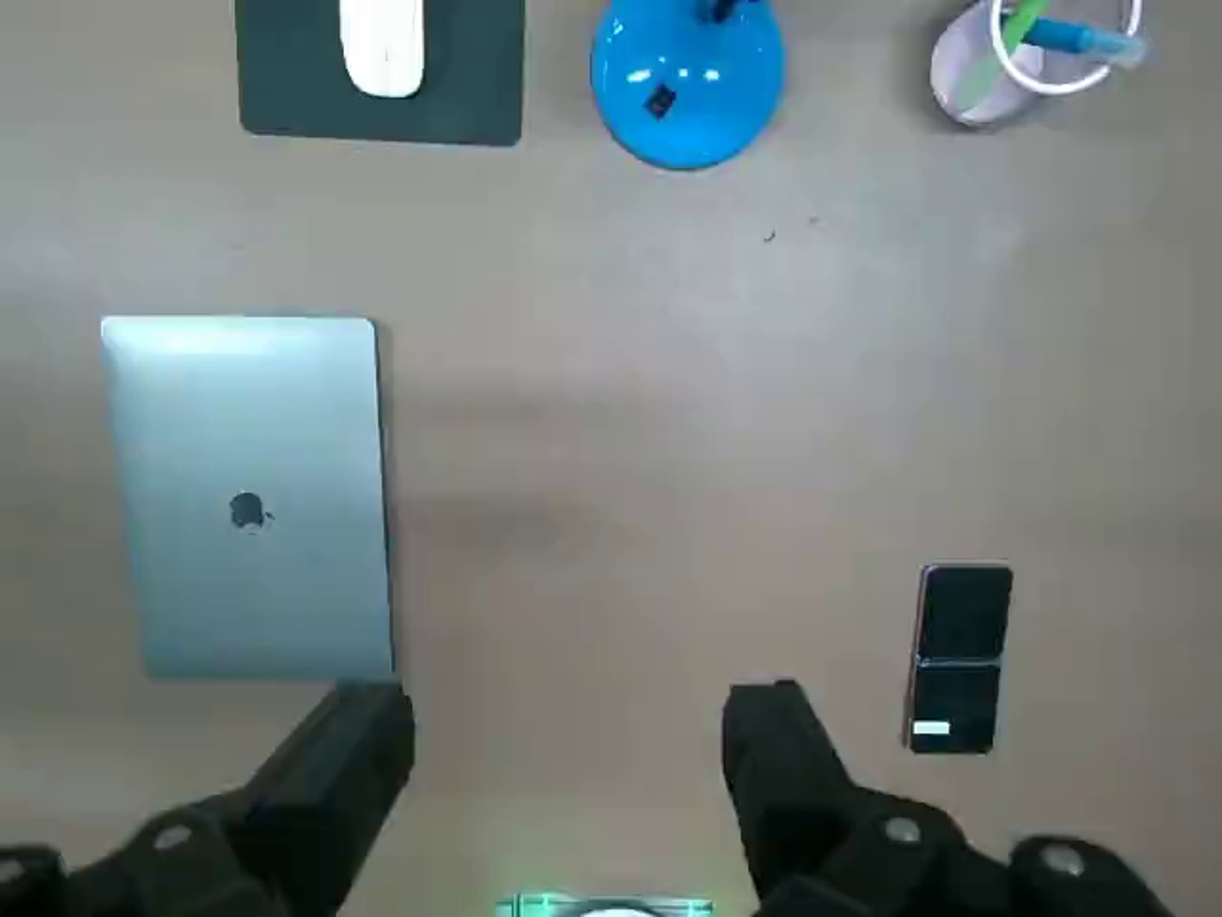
Operator: The mouse is the goal: which vertical direction on screen gets the laptop there?
Robot: up
Operator: width of the laptop more than 300 millimetres? Yes or no?
Robot: no
